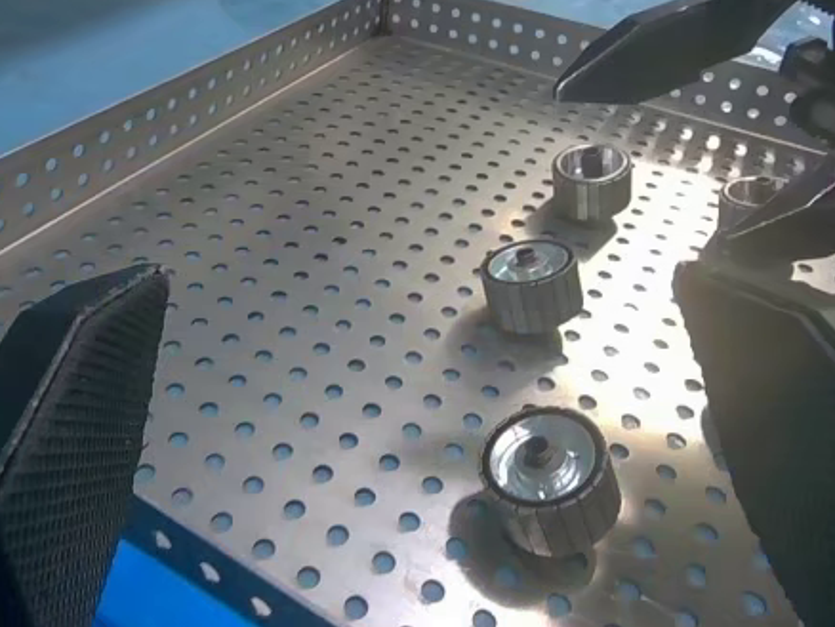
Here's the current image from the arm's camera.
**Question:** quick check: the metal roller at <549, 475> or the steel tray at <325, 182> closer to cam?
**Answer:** the metal roller

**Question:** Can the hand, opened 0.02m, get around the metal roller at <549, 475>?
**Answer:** no

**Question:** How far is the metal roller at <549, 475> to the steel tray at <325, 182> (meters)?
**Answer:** 0.198m

